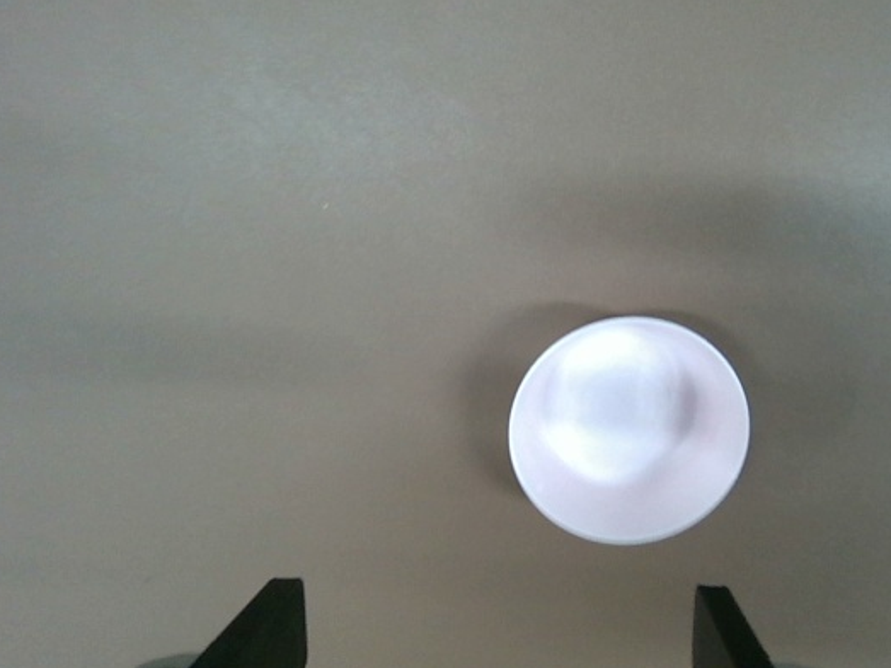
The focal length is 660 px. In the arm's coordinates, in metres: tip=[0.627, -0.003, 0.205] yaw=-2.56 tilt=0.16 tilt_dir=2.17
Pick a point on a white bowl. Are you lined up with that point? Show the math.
White bowl: at (629, 414)
Going straight down, the gripper lands at: (519, 413)
Gap right in the image ≈ 0.059 m
Gap up in the image ≈ -0.012 m
Image right, in the arm's axes = (cos(yaw), sin(yaw)) = (cos(-2.56), sin(-2.56)) = (-0.836, -0.549)
Image up, in the arm's axes = (-sin(yaw), cos(yaw)) = (0.549, -0.836)
Move = gap right * image right + gap up * image up = 0.059 * (-0.836, -0.549) + (-0.012) * (0.549, -0.836) = (-0.056, -0.022) m
New position = tip + move = (0.627, -0.003) + (-0.056, -0.022) = (0.571, -0.025) m
Distance to move = sqrt((-0.056)^2 + (-0.022)^2) = 0.060 m
Lined up (within 0.02 m)? 0.060 >= 0.02, so no
